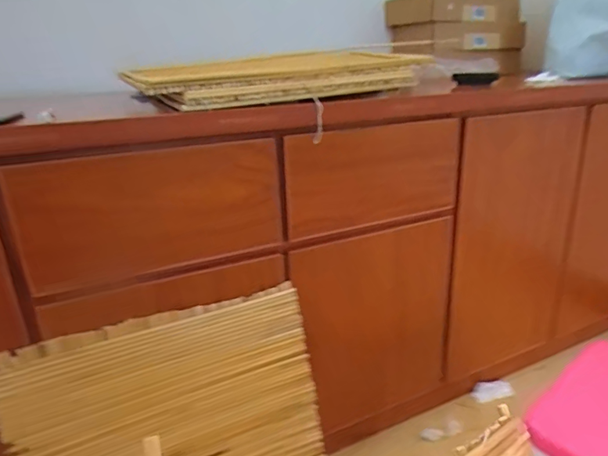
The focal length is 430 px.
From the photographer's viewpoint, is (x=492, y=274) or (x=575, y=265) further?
(x=575, y=265)

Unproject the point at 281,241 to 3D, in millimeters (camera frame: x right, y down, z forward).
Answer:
(-40, 23, 788)

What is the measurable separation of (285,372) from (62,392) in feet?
1.141

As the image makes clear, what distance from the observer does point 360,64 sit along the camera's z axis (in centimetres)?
75.7

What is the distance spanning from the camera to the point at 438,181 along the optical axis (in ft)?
2.887

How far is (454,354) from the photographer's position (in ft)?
3.369

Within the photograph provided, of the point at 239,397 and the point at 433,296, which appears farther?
the point at 433,296

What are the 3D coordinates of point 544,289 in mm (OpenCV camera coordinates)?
(623, 159, 1105)

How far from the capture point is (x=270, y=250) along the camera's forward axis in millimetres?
787

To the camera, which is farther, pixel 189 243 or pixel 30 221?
pixel 189 243

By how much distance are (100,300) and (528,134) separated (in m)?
0.891

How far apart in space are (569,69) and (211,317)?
1098mm

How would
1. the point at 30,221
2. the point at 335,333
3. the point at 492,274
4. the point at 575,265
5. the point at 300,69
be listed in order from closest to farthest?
the point at 30,221
the point at 300,69
the point at 335,333
the point at 492,274
the point at 575,265

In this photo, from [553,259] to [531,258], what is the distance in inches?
3.86

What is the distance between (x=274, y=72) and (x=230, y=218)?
0.842 feet

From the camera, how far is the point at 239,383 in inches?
30.41

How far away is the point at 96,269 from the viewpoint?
0.684m

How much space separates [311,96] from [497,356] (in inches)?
33.06

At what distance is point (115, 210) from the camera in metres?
0.669

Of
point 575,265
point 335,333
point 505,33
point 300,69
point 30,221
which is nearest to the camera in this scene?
point 30,221

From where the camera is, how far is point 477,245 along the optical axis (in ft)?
3.126

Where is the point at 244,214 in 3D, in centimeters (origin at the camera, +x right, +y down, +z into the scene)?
(-10.2, -2.3, 74.8)

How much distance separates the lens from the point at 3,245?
62.3 centimetres
